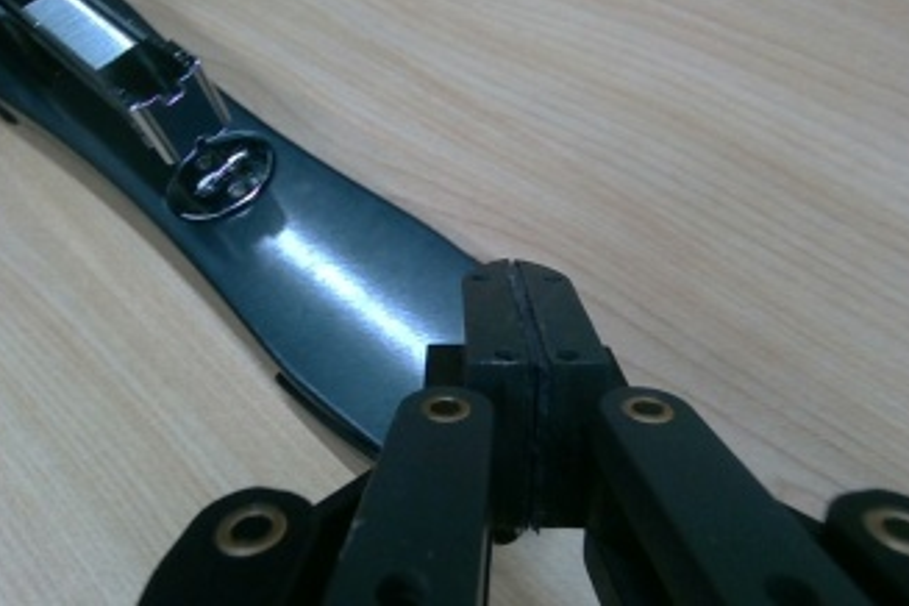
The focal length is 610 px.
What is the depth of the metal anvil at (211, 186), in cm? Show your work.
True size ≈ 3.0 cm
Edges: (181, 217), (261, 136)
Size in the image = √((261 − 181)² + (217 − 136)²) = 114 px
Depth = focal length × true size ÷ size in the image = 610 × 3.0 ÷ 114 = 16.1 cm
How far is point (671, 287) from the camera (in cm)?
15.2
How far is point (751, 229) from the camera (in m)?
0.159
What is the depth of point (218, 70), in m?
0.196
